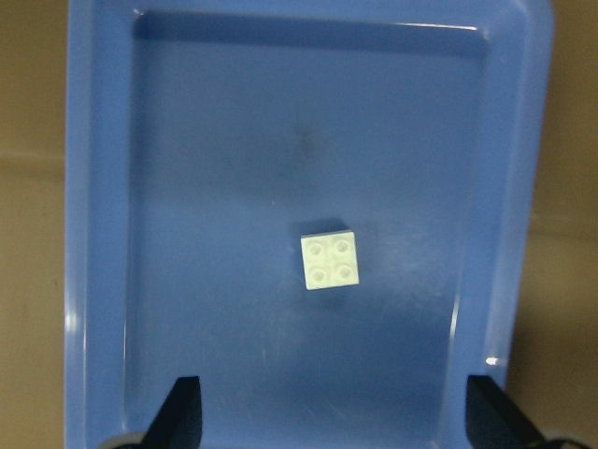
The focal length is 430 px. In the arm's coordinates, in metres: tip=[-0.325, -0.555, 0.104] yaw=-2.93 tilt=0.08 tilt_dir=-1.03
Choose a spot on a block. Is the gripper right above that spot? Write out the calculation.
Block: at (329, 253)
Spot straight below the gripper: (327, 307)
Gap right in the picture ≈ 0.002 m
Gap up in the picture ≈ 0.037 m
Picture right, in the arm's axes = (cos(yaw), sin(yaw)) = (cos(-2.93), sin(-2.93)) = (-0.978, -0.210)
Picture up, in the arm's axes = (-sin(yaw), cos(yaw)) = (0.210, -0.978)
Move = gap right × picture right + gap up × picture up = 0.002 × (-0.978, -0.210) + 0.037 × (0.210, -0.978) = (0.006, -0.037) m
Goal = tip + move = (-0.325, -0.555) + (0.006, -0.037) = (-0.319, -0.592) m
Distance to move = √(0.006² + (-0.037)²) = 0.037 m
Lined up (within 0.02 m)? 0.037 ≥ 0.02, so no
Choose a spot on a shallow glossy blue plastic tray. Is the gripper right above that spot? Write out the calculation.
Shallow glossy blue plastic tray: at (239, 126)
Spot straight below the gripper: (327, 307)
Gap right in the picture ≈ -0.052 m
Gap up in the picture ≈ 0.115 m
Picture right, in the arm's axes = (cos(yaw), sin(yaw)) = (cos(-2.93), sin(-2.93)) = (-0.978, -0.210)
Picture up, in the arm's axes = (-sin(yaw), cos(yaw)) = (0.210, -0.978)
Move = gap right × picture right + gap up × picture up = -0.052 × (-0.978, -0.210) + 0.115 × (0.210, -0.978) = (0.075, -0.102) m
Goal = tip + move = (-0.325, -0.555) + (0.075, -0.102) = (-0.250, -0.657) m
Distance to move = √(0.075² + (-0.102)²) = 0.127 m
Lined up (within 0.02 m)? 0.127 ≥ 0.02, so no
